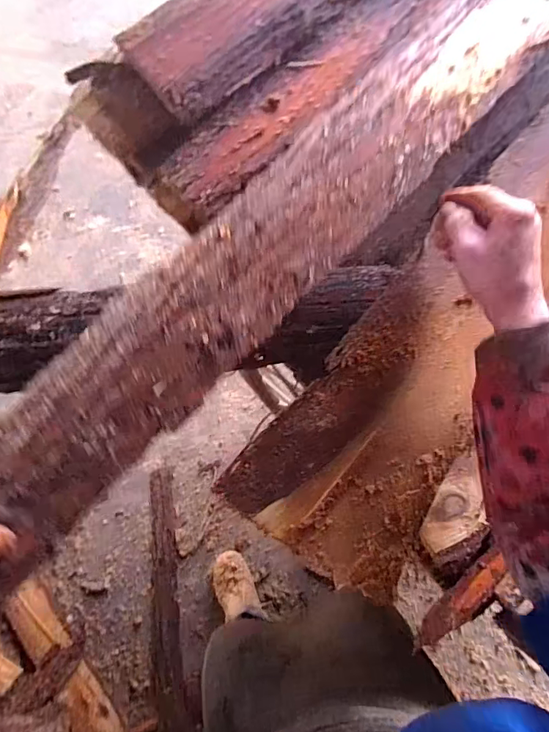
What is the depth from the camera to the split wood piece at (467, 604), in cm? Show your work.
Edges: (504, 561), (420, 647)
Real size parallel to the image plane ≈ 13.9 cm
Size in the image = √((504 − 420)² + (647 − 561)²) = 120 px
Focal length ≈ 460 px
Distance from the camera = focal length × real size ÷ size in the image = 460 × 13.9 ÷ 120 = 53.3 cm
